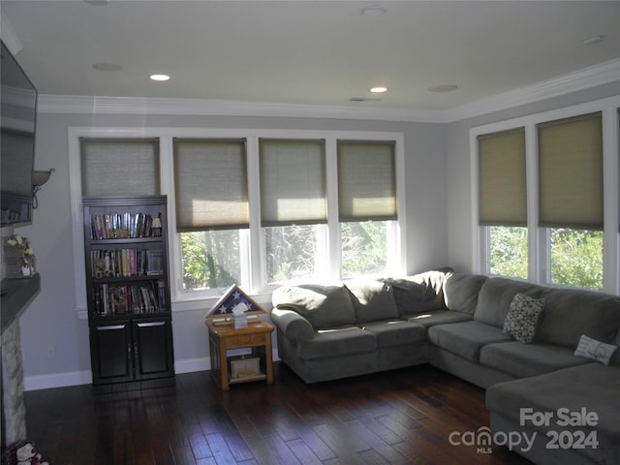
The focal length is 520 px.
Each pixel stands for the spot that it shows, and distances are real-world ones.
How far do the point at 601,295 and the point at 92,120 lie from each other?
189 inches

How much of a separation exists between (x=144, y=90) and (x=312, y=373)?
9.80 feet

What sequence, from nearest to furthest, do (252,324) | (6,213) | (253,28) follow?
(6,213) < (253,28) < (252,324)

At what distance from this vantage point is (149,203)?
16.1ft

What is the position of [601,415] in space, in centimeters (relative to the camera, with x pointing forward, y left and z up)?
(292, -163, -102)

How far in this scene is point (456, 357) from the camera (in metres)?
4.81

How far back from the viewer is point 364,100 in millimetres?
5461

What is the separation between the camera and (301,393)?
4660 millimetres

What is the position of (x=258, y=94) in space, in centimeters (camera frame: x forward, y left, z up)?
(502, 50, 133)

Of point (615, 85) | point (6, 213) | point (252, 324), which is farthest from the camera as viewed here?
point (252, 324)

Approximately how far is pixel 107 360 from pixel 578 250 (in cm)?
446

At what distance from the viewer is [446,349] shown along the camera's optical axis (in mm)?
4922

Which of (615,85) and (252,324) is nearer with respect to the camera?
(615,85)

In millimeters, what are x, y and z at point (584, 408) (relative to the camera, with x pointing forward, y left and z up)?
(3029, -1594, -1020)

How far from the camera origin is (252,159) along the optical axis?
5484mm

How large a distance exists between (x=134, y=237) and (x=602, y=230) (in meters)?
4.19

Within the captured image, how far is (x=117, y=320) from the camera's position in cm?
484

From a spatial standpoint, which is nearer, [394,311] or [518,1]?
[518,1]

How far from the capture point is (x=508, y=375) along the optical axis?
419cm

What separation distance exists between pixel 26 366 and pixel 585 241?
5.29 meters

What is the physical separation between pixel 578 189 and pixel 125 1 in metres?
3.97

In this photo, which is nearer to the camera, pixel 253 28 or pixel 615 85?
pixel 253 28

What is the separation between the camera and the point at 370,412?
13.8 ft
